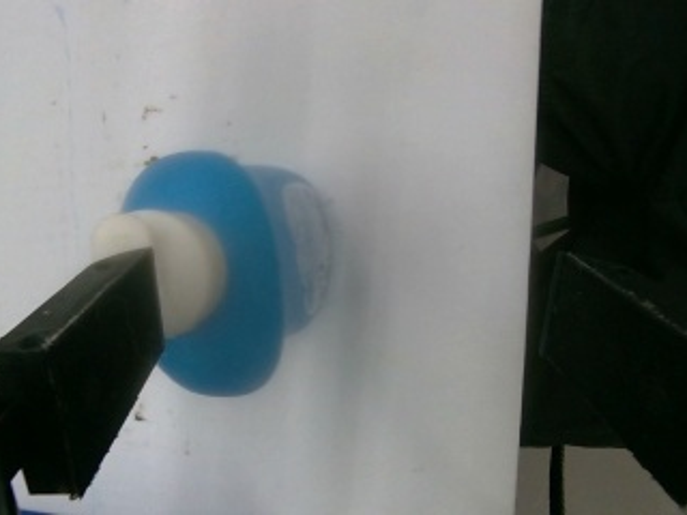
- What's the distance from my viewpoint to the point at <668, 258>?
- ~406 mm
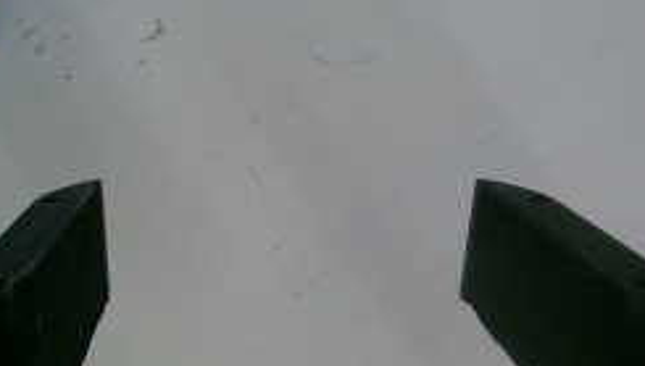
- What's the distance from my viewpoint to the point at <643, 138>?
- ~340 mm
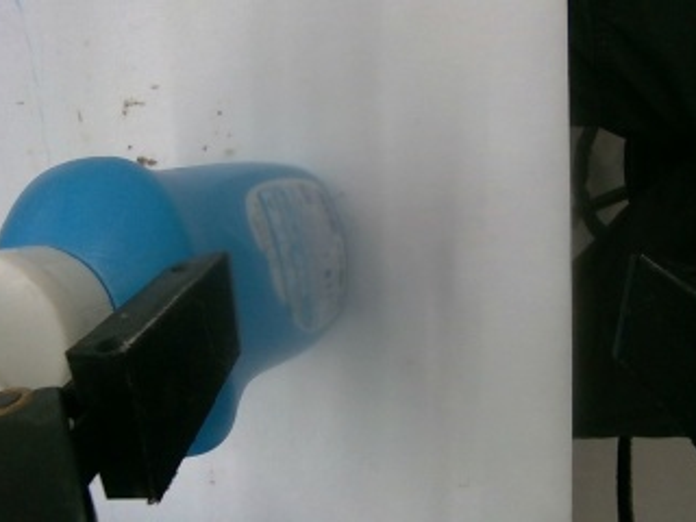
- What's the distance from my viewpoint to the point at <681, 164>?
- ~343 mm
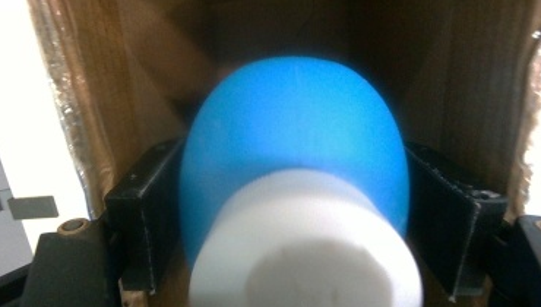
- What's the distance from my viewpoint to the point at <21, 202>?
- ~281 mm
